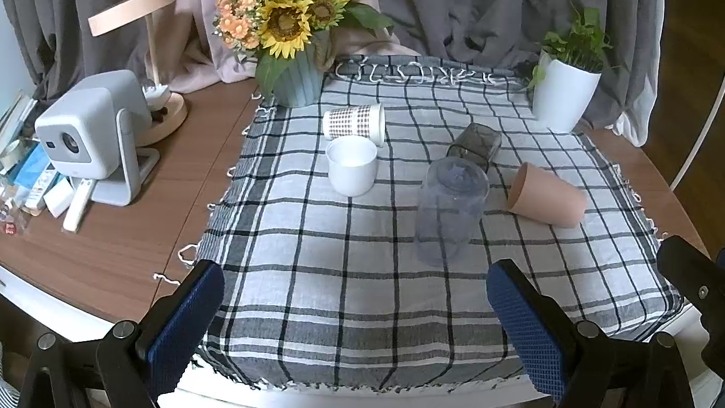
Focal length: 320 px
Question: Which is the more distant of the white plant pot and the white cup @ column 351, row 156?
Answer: The white plant pot.

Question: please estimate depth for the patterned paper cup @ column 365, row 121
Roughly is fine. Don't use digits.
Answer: Four hundred ninety-five millimetres.

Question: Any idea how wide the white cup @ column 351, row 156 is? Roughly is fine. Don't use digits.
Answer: Sixty-four millimetres.

